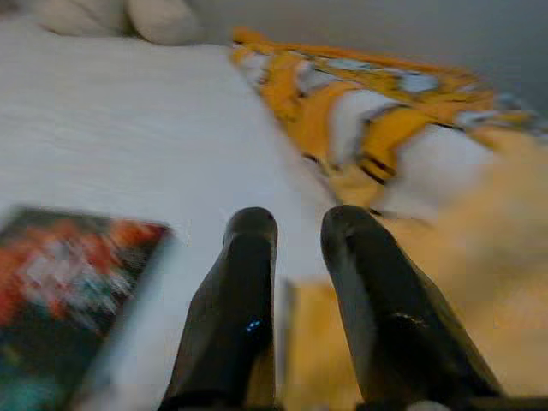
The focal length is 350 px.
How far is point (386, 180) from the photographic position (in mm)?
316

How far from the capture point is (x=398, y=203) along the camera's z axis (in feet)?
0.96

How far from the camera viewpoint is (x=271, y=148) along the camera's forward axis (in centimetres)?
47.6

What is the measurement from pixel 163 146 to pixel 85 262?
23.1 centimetres

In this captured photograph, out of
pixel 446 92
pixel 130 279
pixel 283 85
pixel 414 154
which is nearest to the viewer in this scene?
pixel 130 279

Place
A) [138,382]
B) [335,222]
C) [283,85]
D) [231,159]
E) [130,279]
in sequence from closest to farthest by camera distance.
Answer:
[335,222]
[138,382]
[130,279]
[231,159]
[283,85]

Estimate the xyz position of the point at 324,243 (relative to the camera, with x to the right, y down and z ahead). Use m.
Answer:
(0.015, 0.013, 0.105)

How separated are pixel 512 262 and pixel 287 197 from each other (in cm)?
23.7

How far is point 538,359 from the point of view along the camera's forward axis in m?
0.14

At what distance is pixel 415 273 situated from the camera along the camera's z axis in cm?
7.3

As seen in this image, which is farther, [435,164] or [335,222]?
[435,164]

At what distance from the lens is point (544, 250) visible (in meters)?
0.16

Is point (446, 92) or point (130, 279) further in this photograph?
point (446, 92)

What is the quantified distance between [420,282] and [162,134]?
46.7cm

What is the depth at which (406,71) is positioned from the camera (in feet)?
2.76

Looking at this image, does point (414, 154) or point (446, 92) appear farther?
point (446, 92)

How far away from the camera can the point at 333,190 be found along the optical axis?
0.38 metres

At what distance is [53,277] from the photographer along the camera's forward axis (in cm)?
24.1

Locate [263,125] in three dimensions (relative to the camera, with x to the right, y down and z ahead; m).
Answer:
(-0.018, -0.120, 0.549)

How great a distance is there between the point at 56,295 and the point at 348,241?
0.23 meters

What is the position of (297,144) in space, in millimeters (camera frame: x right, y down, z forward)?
(33, -80, 490)

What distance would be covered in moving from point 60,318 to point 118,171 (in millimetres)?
209

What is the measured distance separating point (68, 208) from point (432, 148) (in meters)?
0.33
